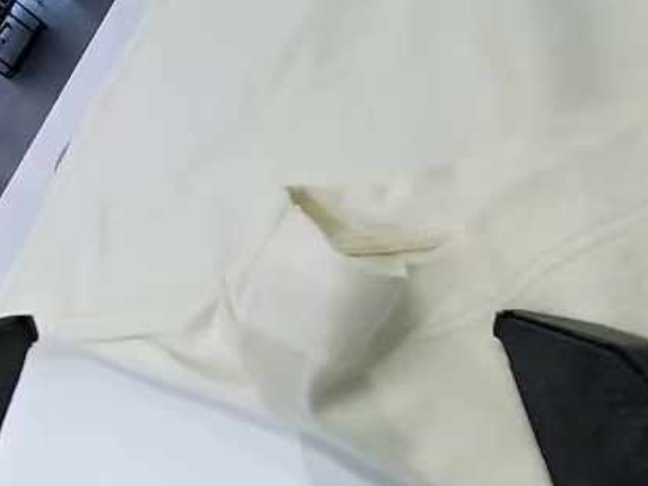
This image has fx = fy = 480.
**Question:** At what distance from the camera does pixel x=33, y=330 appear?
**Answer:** Approximately 97 mm.

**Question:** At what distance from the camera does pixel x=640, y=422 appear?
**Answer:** Approximately 60 mm.

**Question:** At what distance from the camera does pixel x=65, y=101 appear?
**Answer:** Approximately 562 mm.

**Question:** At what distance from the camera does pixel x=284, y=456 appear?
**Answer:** Approximately 133 mm.

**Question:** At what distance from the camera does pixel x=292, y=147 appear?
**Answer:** Approximately 216 mm.

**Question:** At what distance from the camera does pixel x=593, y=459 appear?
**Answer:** Approximately 68 mm.

